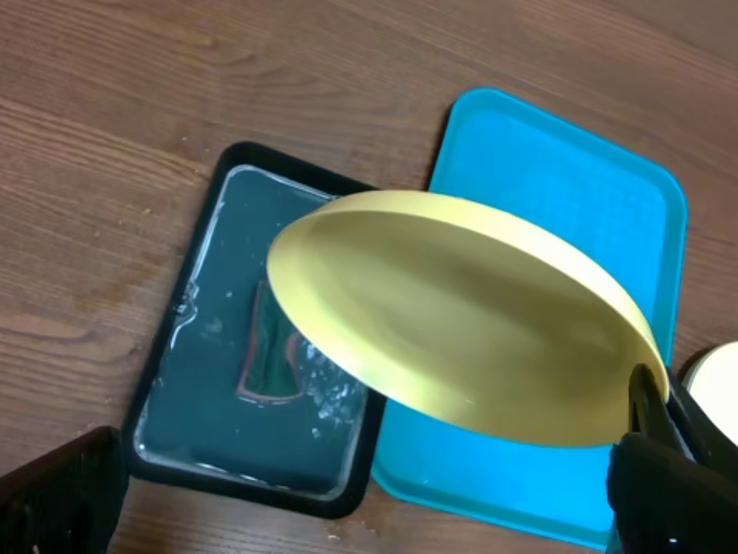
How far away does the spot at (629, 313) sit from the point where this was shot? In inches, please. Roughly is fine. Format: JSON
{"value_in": 7}
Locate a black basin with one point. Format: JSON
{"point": [208, 383]}
